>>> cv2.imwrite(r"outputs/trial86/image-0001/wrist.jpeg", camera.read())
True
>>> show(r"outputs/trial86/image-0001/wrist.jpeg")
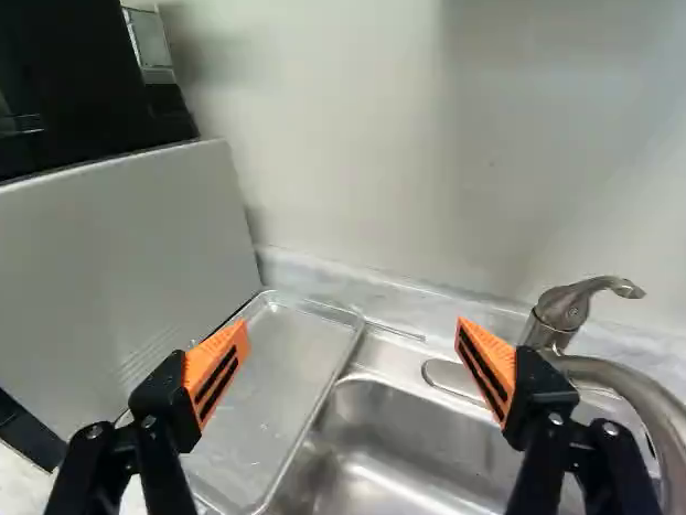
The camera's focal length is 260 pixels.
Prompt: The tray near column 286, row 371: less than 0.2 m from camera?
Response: nope

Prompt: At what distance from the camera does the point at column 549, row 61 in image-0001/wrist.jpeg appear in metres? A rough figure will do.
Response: 0.28

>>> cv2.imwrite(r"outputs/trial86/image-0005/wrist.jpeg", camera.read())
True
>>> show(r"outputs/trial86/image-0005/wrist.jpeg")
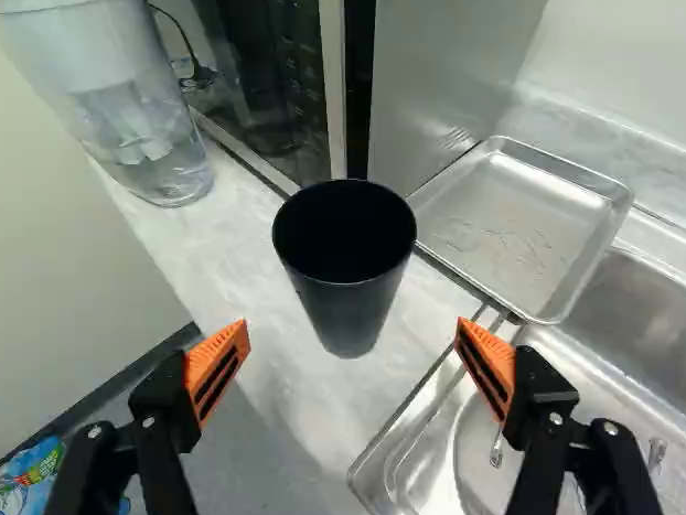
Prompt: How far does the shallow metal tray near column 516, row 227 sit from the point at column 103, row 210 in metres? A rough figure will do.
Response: 0.98

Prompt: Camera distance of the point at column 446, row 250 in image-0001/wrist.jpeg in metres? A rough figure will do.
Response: 0.43

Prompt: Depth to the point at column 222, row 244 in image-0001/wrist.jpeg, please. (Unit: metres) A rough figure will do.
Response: 0.45

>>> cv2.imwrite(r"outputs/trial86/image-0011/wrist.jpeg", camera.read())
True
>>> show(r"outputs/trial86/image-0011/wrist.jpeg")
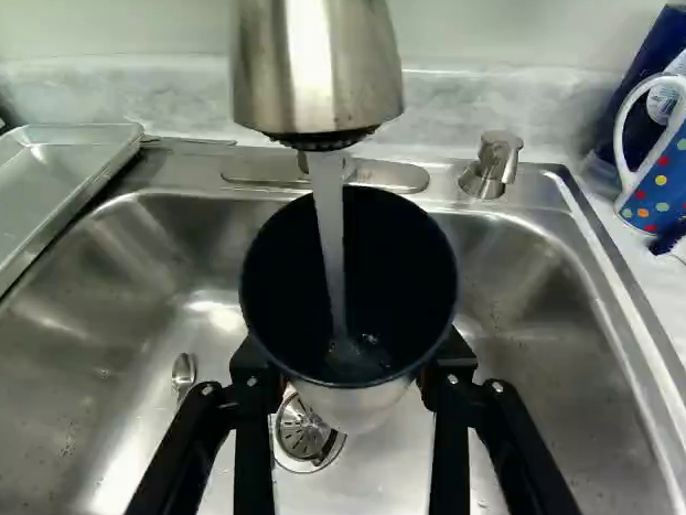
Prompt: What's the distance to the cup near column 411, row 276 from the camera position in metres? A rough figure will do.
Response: 0.14

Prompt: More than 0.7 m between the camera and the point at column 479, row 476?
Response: nope

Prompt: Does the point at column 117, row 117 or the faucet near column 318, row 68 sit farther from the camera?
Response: point at column 117, row 117

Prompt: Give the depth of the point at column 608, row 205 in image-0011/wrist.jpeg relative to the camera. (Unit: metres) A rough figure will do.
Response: 0.29

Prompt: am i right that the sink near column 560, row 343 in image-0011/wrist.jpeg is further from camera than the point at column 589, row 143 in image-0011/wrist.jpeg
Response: nope

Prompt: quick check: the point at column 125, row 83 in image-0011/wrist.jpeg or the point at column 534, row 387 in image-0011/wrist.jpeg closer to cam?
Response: point at column 534, row 387 in image-0011/wrist.jpeg

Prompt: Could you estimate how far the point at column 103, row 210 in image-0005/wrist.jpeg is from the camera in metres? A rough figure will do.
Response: 0.73

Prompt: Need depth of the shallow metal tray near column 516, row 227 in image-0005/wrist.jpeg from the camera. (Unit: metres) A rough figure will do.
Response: 0.38

